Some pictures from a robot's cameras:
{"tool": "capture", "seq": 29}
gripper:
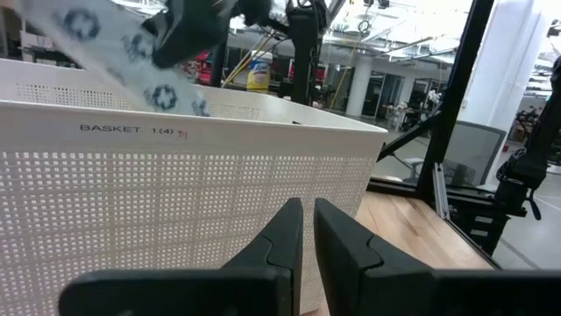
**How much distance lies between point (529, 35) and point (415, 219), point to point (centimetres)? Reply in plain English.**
About 371.8 cm, straight-line.

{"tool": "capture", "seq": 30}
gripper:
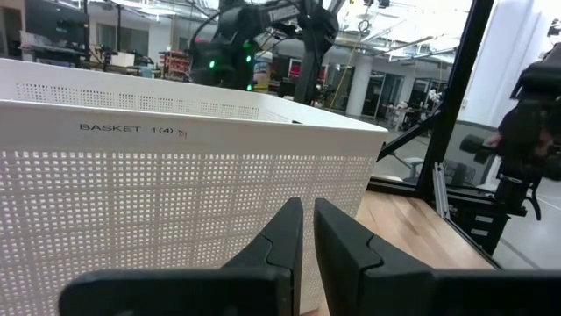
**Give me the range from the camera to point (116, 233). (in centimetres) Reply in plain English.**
It's 15.8 cm away.

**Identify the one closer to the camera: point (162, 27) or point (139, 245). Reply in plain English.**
Point (139, 245) is closer to the camera.

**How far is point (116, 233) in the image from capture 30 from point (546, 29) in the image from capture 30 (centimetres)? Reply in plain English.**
432.4 cm or so.

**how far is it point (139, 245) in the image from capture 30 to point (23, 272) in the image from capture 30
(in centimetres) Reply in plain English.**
approx 5.4 cm

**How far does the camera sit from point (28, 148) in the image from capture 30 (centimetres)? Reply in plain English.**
Depth: 12.6 cm.

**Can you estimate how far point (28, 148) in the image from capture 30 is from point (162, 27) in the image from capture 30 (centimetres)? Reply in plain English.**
About 498.6 cm apart.

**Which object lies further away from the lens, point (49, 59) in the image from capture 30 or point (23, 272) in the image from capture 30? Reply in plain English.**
My answer is point (49, 59) in the image from capture 30.

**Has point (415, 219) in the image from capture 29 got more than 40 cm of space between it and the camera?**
yes

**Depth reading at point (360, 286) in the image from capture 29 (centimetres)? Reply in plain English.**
Estimated at 5.9 cm.

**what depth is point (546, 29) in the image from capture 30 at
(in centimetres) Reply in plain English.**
Close to 301.2 cm.

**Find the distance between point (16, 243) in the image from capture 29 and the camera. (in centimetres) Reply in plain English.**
13.8 cm from the camera.

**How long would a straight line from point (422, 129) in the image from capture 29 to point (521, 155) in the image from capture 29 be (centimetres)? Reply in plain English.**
About 27.6 cm apart.

